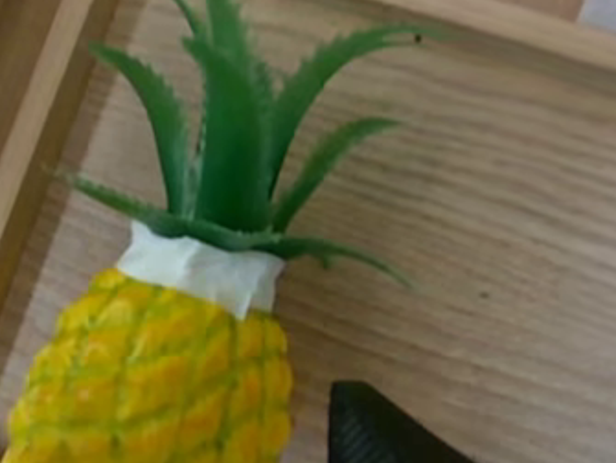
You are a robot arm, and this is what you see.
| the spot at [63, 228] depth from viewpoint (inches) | 7.4 |
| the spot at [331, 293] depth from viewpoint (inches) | 7.2 |
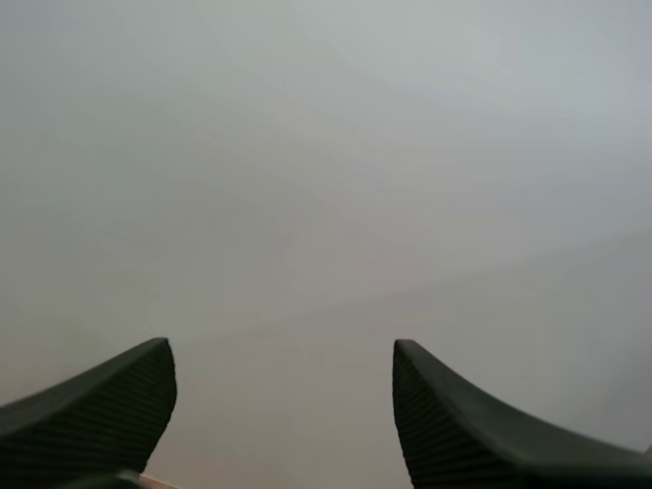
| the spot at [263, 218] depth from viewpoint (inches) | 15.4 |
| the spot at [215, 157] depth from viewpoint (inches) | 14.9 |
